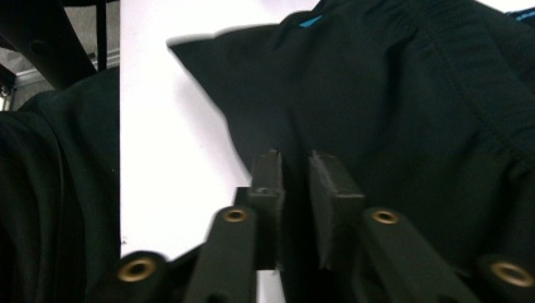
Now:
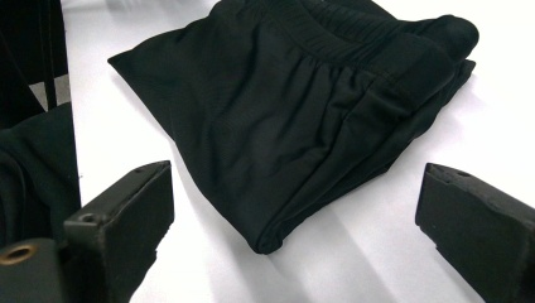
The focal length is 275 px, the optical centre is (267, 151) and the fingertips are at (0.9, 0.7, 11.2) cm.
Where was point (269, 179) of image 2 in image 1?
out of view
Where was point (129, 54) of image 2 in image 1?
[202, 46]
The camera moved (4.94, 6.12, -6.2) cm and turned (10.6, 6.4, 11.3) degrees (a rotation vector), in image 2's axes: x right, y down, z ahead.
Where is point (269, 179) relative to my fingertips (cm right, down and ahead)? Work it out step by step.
Match in image 1: out of view, so can't triangulate
Estimated depth ≈ 12.9 cm
Right of the camera = (x − centre x) × depth / focal length = (269 − 267) × 12.9 / 275 = 0.1 cm
Down from the camera = (y − centre y) × depth / focal length = (179 − 151) × 12.9 / 275 = 1.3 cm
Offset = (right, down, depth) − fingertips = (0.1, 1.3, 12.9) − (0.9, 0.7, 11.2) = (-0.8, 0.6, 1.7) cm
Between the fingers? maybe
